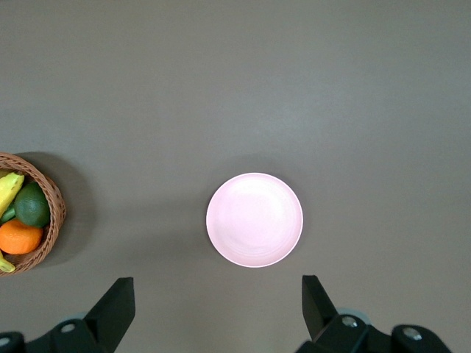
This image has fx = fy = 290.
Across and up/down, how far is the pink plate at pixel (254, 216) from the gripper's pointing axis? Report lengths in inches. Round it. Move 2in to the right and 3in down.
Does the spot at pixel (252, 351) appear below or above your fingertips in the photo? The spot at pixel (252, 351) appears below the fingertips in the photo.
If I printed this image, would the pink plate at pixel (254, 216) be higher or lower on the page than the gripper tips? In the image, the pink plate at pixel (254, 216) appears higher than the gripper tips.
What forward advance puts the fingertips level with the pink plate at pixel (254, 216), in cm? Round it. 43cm.
